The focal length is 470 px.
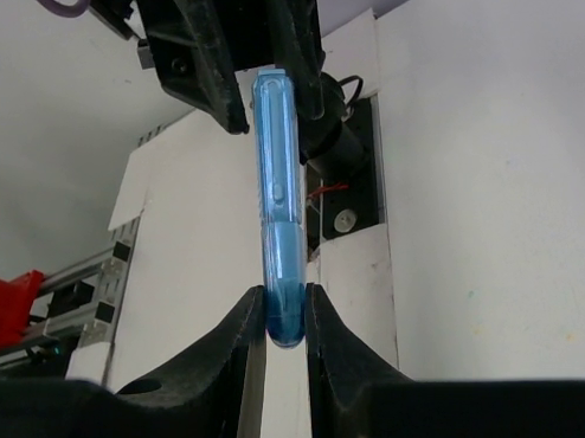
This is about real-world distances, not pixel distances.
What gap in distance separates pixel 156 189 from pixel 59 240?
594 millimetres

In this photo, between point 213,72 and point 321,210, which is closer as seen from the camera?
point 213,72

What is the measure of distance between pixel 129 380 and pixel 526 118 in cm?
60.3

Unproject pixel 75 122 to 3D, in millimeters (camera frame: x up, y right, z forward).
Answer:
(201, -454, 990)

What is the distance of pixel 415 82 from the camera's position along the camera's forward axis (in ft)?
1.899

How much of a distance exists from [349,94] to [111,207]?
0.805 meters

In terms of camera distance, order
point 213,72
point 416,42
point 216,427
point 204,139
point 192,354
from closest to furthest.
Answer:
1. point 216,427
2. point 192,354
3. point 213,72
4. point 416,42
5. point 204,139

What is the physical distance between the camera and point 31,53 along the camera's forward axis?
0.857m

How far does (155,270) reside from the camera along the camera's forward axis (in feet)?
2.474

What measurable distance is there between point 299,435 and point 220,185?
1.368 ft

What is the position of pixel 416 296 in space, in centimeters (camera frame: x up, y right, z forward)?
(-7.4, 11.8, 44.0)

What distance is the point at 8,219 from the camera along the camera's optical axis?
1.227 m

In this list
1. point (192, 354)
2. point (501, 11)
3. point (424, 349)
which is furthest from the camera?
point (501, 11)

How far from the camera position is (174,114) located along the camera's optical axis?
958 mm

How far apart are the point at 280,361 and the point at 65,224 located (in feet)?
3.164

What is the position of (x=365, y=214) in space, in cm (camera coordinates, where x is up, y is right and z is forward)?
(0.4, 8.1, 52.1)

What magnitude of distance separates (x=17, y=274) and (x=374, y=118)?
1291 millimetres

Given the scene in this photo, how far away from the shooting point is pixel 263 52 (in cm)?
21.9

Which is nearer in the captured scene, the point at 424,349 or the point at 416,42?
the point at 424,349

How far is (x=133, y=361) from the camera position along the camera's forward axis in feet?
2.230

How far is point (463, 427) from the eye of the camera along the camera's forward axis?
31 mm

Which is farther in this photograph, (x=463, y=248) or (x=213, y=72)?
(x=463, y=248)

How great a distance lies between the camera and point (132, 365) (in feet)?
2.214
